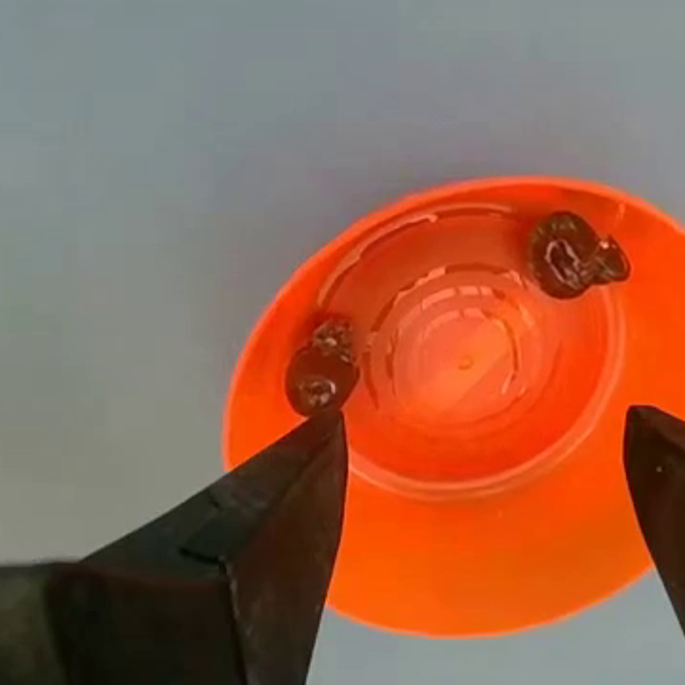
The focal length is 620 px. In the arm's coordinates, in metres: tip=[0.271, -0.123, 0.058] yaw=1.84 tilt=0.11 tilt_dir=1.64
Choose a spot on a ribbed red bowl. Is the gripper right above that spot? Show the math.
Ribbed red bowl: pixel (598, 469)
Going straight down, the gripper lands at: (440, 323)
Gap right in the picture ≈ 0.046 m
Gap up in the picture ≈ -0.045 m
Picture right, in the arm's axes = (cos(yaw), sin(yaw)) = (cos(1.84), sin(1.84)) = (-0.266, 0.964)
Picture up, in the arm's axes = (-sin(yaw), cos(yaw)) = (-0.964, -0.266)
Move = gap right × picture right + gap up × picture up = 0.046 × (-0.266, 0.964) + (-0.045) × (-0.964, -0.266) = (0.031, 0.056) m
Goal = tip + move = (0.271, -0.123) + (0.031, 0.056) = (0.302, -0.067) m
Distance to move = √(0.031² + 0.056²) = 0.064 m
Lined up (within 0.02 m)? 0.064 ≥ 0.02, so no
